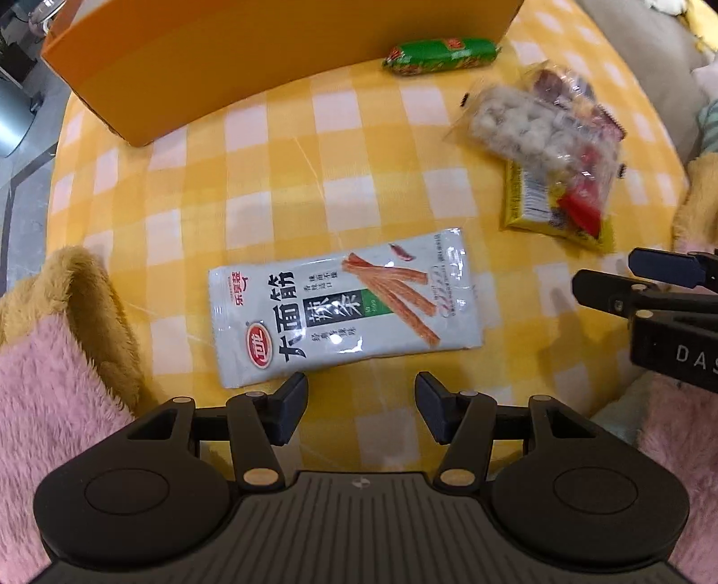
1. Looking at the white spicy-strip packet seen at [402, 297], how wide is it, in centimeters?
5.2 cm
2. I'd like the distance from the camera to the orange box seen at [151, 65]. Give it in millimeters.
119 mm
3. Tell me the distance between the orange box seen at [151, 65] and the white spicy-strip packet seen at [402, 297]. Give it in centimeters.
18.7 cm
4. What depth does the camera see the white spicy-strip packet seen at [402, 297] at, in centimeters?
16.4 cm
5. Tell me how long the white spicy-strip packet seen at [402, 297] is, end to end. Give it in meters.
0.137 m
